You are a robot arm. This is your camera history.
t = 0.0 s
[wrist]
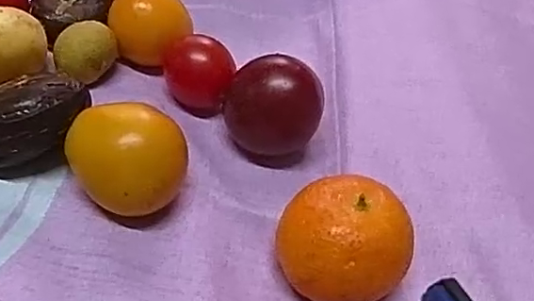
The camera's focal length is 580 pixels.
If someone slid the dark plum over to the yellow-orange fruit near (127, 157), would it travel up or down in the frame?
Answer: down
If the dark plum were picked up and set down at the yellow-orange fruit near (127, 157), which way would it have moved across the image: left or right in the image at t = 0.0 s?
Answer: left
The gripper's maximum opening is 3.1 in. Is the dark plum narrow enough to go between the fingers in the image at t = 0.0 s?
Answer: yes
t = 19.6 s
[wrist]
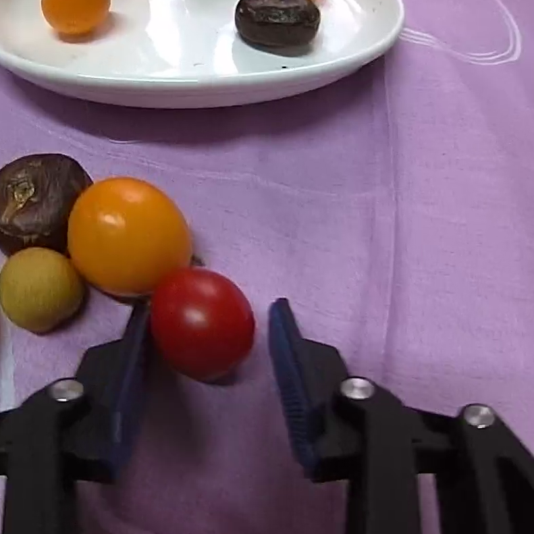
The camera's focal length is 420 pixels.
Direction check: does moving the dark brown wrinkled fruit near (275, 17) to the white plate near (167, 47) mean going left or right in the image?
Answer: left
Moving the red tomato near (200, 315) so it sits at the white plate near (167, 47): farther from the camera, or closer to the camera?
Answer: farther
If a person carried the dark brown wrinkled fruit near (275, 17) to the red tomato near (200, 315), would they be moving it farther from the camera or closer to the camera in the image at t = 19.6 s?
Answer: closer
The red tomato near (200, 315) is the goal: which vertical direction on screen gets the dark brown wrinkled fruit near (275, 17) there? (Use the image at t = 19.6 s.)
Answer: down
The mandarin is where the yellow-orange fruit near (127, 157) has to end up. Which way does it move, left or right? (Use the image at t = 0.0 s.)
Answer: right
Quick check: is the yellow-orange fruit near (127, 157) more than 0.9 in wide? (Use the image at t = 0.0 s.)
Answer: yes
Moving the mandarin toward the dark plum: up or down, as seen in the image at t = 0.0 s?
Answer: up
